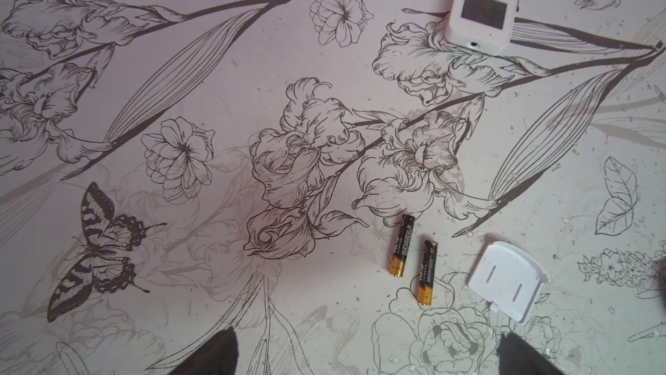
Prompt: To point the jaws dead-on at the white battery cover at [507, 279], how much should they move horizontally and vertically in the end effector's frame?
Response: Right 11.0cm / down 5.7cm.

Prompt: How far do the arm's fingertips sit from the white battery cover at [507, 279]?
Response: Roughly 15.5cm.

